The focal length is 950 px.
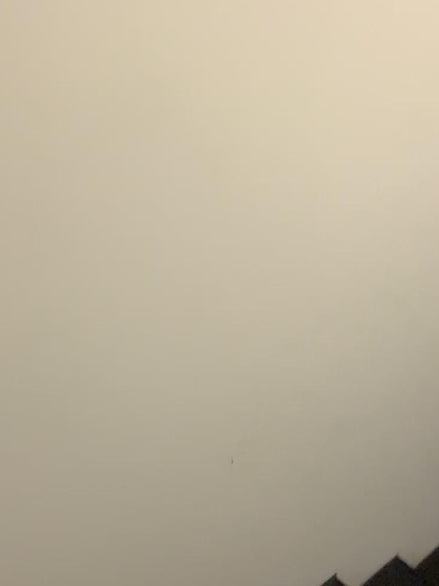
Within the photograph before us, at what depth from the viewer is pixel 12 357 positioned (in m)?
1.42

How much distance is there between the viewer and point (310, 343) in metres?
2.00

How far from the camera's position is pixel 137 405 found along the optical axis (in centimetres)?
169

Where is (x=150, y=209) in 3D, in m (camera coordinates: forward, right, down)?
(1.50, -0.11, -0.13)

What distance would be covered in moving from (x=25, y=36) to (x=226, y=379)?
851 mm

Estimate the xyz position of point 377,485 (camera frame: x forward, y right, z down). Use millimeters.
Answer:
(2531, 417, 510)

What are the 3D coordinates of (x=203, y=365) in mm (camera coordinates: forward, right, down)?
(1776, -29, 136)

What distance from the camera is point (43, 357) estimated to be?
1.47 metres

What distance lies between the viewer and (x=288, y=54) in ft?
5.14

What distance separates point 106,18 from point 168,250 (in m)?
0.42

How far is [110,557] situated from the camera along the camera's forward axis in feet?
6.04

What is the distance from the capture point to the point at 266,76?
1.55m

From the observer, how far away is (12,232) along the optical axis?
1325mm

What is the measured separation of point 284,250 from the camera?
70.5 inches
